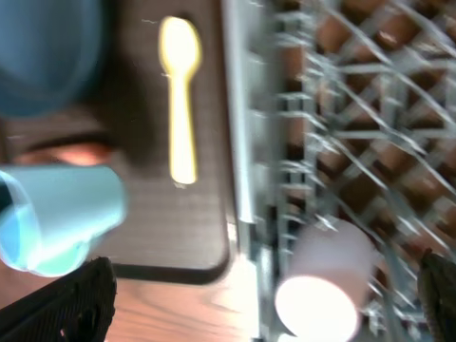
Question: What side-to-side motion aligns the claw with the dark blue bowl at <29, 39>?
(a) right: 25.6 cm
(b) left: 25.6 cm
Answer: (b) left: 25.6 cm

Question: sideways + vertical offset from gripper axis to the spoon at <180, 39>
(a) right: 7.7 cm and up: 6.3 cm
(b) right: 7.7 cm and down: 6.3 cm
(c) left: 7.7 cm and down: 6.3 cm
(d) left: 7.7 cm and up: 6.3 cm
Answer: (d) left: 7.7 cm and up: 6.3 cm

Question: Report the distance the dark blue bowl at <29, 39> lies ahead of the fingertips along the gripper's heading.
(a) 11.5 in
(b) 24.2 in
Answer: (a) 11.5 in

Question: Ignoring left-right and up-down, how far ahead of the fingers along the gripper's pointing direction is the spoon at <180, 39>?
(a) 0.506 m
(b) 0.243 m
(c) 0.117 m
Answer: (b) 0.243 m

